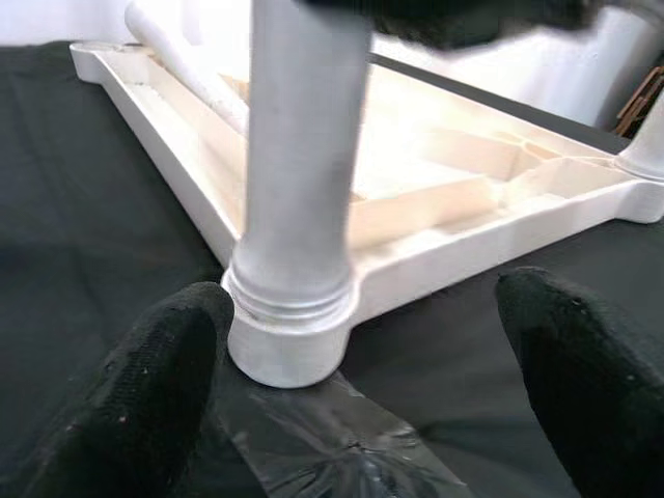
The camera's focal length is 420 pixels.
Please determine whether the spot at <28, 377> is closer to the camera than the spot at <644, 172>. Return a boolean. True
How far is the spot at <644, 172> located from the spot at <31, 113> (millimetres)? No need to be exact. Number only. 531
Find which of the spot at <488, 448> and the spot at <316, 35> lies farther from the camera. spot at <488, 448>
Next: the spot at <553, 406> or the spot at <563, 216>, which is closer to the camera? spot at <553, 406>
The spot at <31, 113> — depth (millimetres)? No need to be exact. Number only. 380
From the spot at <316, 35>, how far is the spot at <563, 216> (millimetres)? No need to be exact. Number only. 236
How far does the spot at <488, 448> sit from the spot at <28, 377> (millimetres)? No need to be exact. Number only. 176
